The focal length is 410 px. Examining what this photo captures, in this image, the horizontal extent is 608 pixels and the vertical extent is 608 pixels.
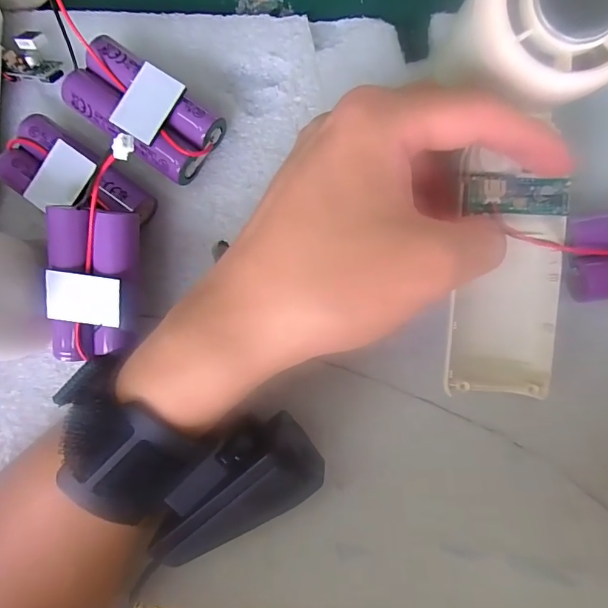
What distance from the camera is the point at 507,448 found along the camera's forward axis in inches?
7.12

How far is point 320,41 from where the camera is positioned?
19.8 cm

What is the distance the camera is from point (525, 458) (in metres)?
0.179

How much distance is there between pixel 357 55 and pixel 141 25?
0.345ft

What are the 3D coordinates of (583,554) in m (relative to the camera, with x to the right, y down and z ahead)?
(0.116, 0.104, 0.171)

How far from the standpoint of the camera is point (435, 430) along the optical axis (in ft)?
0.600

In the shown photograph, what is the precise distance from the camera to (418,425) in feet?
0.603

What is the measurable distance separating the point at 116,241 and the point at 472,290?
0.491 ft

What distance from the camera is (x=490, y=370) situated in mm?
175

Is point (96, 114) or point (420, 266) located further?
point (96, 114)

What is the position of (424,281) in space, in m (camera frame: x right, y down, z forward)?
(0.036, -0.007, 0.123)

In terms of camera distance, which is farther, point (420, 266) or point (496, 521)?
point (496, 521)

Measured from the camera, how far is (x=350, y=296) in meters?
0.117

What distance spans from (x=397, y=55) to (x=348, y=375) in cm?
14.7

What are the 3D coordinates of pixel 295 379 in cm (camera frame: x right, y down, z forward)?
(-0.4, 3.3, 18.0)

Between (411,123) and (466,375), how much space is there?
10.5cm

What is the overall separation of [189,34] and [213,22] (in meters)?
0.013

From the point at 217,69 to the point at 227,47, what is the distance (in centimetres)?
1.1

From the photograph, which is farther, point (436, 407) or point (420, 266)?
point (436, 407)

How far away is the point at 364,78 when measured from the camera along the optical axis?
0.191 m

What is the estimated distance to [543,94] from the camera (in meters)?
0.139
